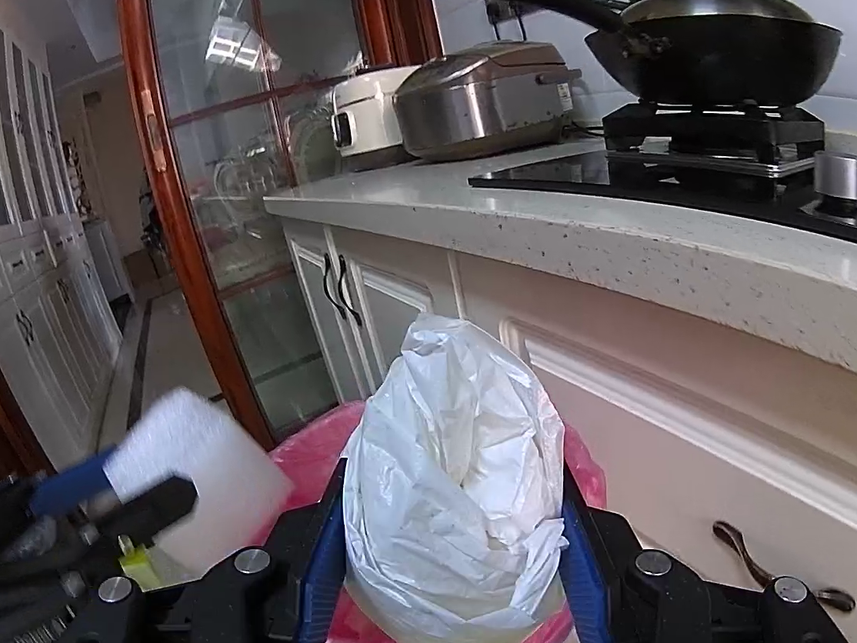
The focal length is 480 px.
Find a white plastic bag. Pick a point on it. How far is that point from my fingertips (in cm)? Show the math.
Where the fingertips would meet: pixel (453, 487), depth ≈ 12.9 cm
White plastic bag: pixel (452, 481), depth ≈ 9.2 cm
Ahead = object depth - fingertip depth = 9.2 - 12.9 = -3.7 cm
Right of the fingertips ≈ 0.0 cm
Down from the fingertips ≈ -1.2 cm
Distance = sqrt(ahead^2 + right^2 + down^2) = sqrt((-3.7)^2 + 0.0^2 + (-1.2)^2) = 3.9 cm
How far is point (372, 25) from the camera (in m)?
1.125
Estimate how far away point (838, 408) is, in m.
0.181
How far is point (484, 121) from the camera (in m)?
0.728
